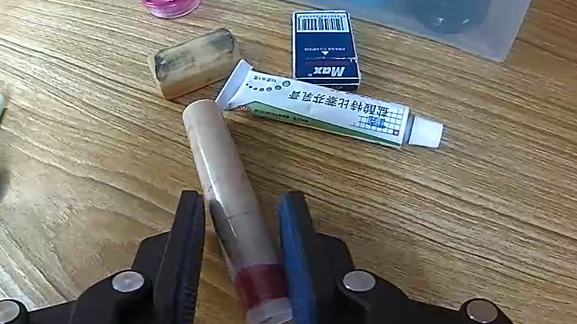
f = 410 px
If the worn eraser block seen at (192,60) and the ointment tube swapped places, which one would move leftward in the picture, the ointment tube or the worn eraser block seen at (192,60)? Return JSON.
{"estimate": "the ointment tube"}
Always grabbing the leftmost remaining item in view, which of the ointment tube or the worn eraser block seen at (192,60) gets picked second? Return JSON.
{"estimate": "the ointment tube"}
